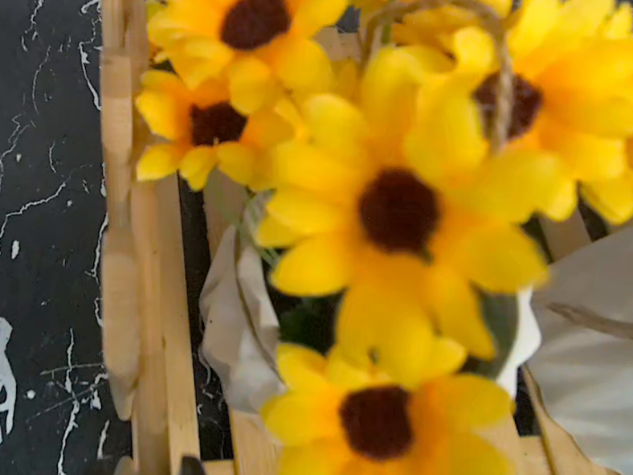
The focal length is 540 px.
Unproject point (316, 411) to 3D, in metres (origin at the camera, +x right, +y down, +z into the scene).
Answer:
(-0.001, 0.025, 0.092)

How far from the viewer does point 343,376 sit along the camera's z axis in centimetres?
9.1

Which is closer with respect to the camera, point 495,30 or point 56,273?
point 495,30

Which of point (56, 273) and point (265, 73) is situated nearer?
point (265, 73)

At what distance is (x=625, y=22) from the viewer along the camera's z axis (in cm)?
11.9

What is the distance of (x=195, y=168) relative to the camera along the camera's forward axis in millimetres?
92

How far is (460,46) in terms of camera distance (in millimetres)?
96

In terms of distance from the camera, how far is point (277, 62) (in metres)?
0.092

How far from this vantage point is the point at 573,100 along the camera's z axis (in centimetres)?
10.5

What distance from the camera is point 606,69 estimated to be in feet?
0.343

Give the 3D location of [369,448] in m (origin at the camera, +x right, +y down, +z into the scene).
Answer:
(0.006, 0.030, 0.094)

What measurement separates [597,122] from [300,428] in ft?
0.220

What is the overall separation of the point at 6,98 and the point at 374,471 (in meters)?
0.250

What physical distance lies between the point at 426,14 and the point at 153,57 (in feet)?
0.164

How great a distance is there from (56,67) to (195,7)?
0.680 ft

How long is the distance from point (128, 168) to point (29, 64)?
0.717 ft

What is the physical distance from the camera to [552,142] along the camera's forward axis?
0.353 feet

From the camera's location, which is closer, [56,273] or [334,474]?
[334,474]

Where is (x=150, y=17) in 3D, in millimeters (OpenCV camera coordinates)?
(-31, -40, 96)

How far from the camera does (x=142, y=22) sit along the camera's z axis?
0.106 metres

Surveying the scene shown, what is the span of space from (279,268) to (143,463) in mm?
40
